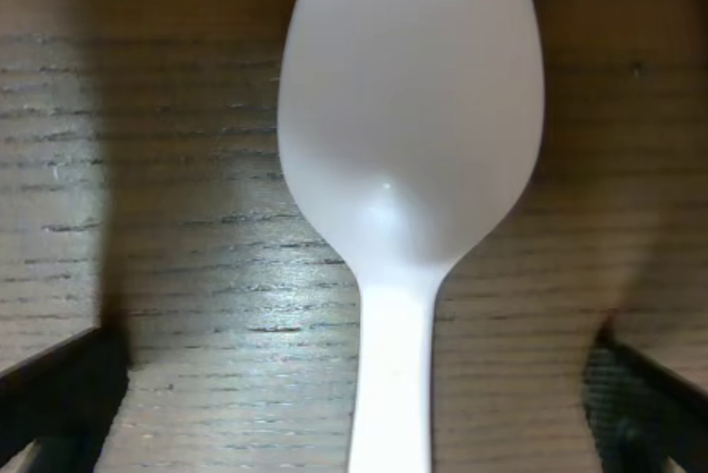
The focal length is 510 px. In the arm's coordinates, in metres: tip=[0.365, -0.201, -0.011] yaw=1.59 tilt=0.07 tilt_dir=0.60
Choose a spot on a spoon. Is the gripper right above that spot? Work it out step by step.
Spoon: pixel (410, 94)
Where the gripper would land: (349, 369)
Error right in the image: about 0.007 m
Error up in the image: about 0.056 m
Image right, in the arm's axes = (cos(yaw), sin(yaw)) = (cos(1.59), sin(1.59)) = (-0.019, 1.000)
Image up, in the arm's axes = (-sin(yaw), cos(yaw)) = (-1.000, -0.019)
Move = error right * image right + error up * image up = 0.007 * (-0.019, 1.000) + 0.056 * (-1.000, -0.019) = (-0.056, 0.006) m
Target = tip + move = (0.365, -0.201) + (-0.056, 0.006) = (0.309, -0.195) m
Length of the move = sqrt((-0.056)^2 + 0.006^2) = 0.056 m
Lined up (within 0.02 m)? 0.056 >= 0.02, so no
